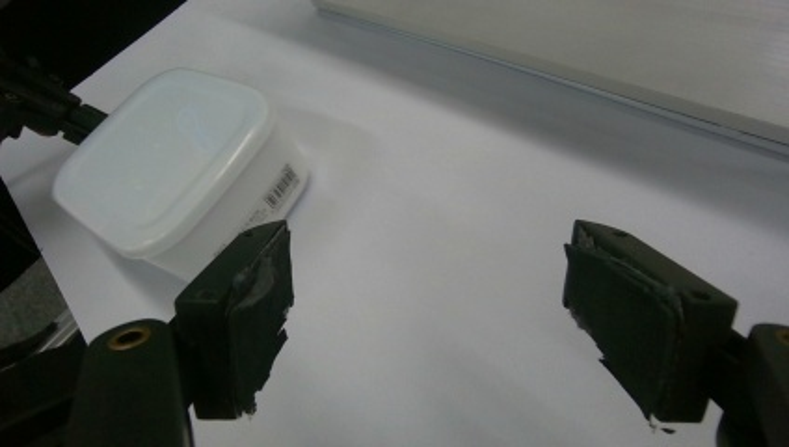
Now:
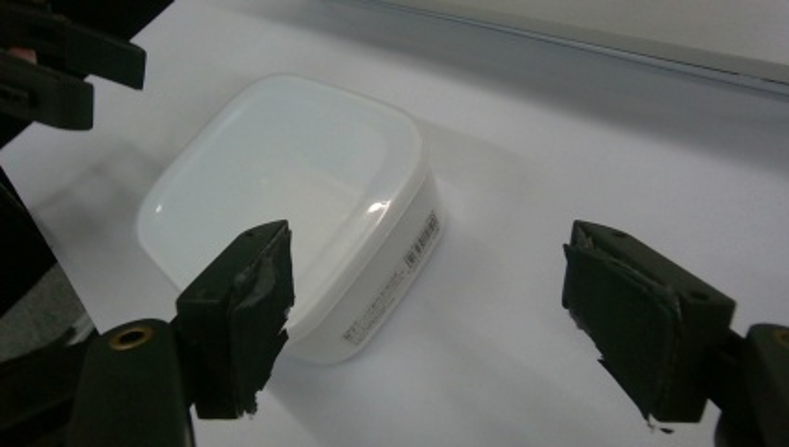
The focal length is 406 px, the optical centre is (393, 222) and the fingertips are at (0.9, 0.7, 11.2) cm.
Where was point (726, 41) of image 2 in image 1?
[710, 94]
